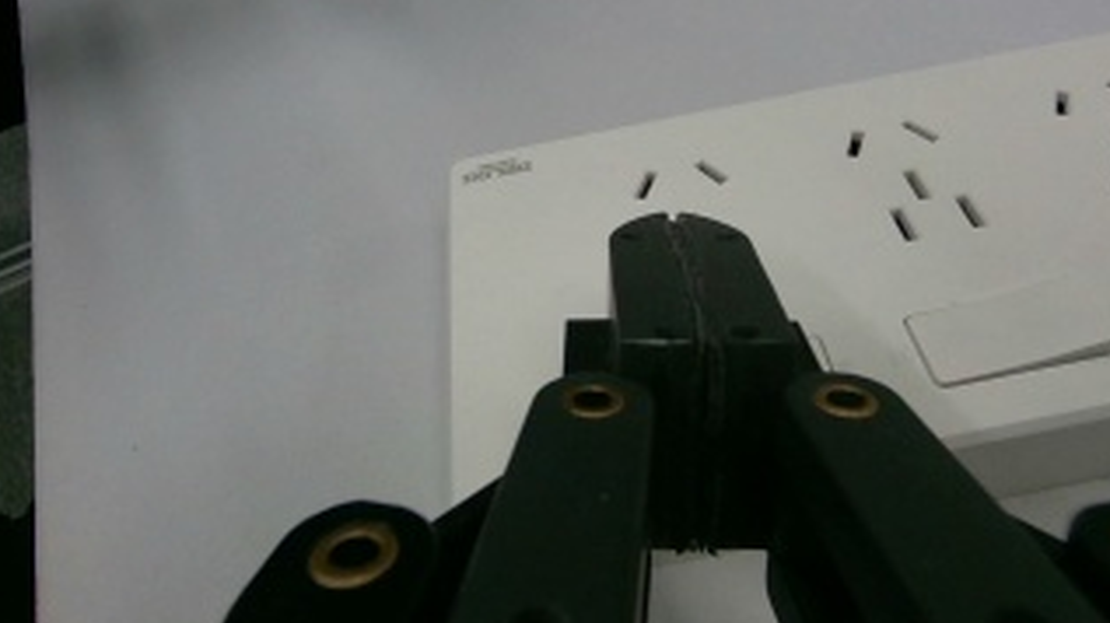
Q: What does the small white switch at column 1034, row 327 measure lengthwise?
A: 3 centimeters
Q: Find the depth of the small white switch at column 1034, row 327.
A: 12 centimeters
